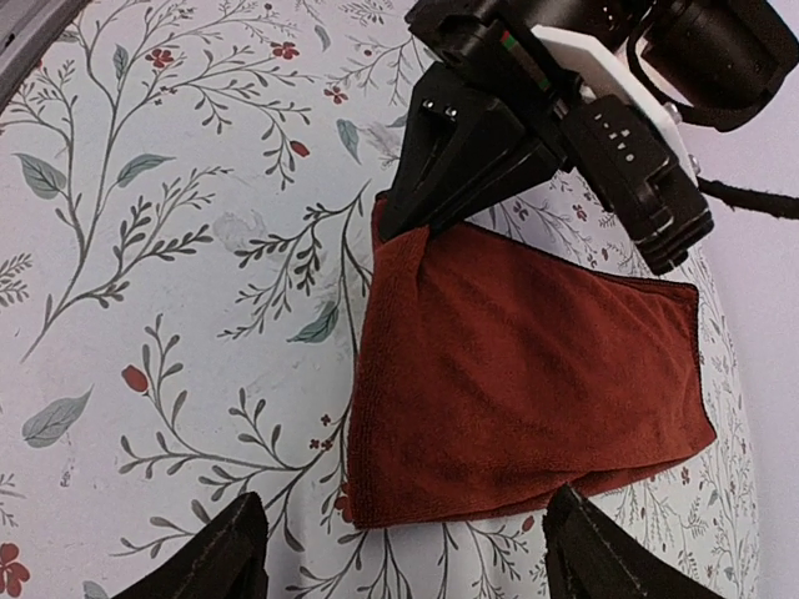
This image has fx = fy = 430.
<question>Please find the distance between the towel at (522,373) and the gripper's fingertips.
[1] 125mm
[2] 68mm
[3] 229mm</question>
<answer>1</answer>
